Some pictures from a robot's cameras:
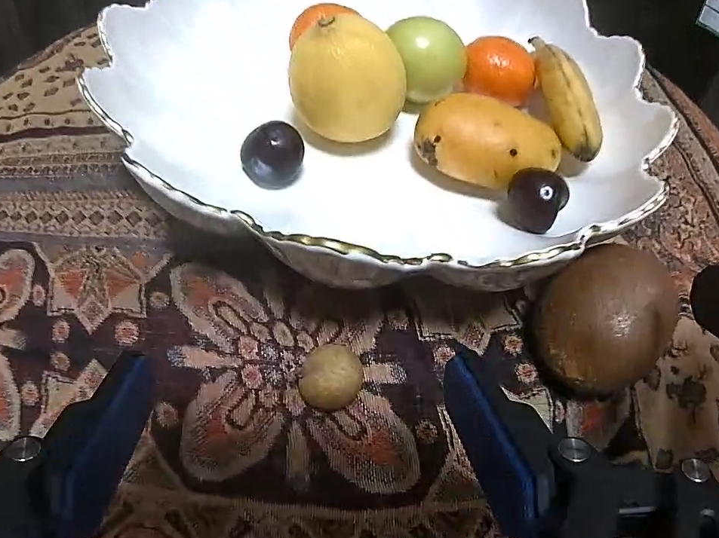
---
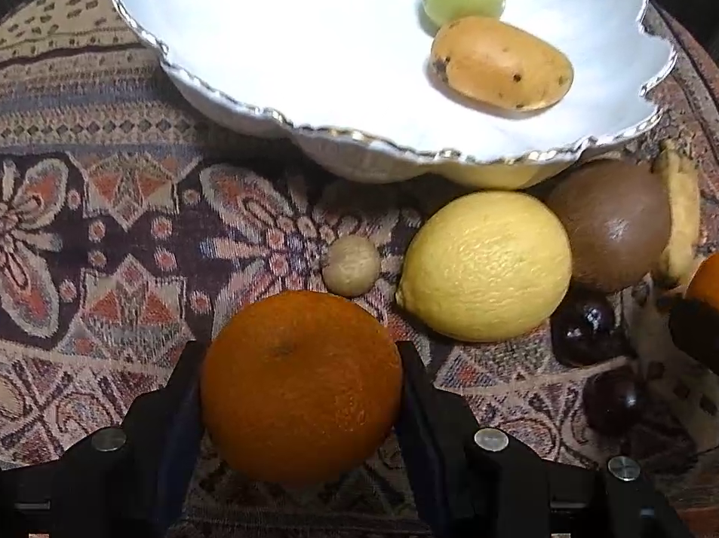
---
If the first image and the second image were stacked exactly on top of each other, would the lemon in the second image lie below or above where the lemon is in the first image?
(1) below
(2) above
1

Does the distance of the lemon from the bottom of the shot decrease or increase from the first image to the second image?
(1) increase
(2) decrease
2

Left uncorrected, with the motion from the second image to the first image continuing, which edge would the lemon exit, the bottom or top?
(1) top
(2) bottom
1

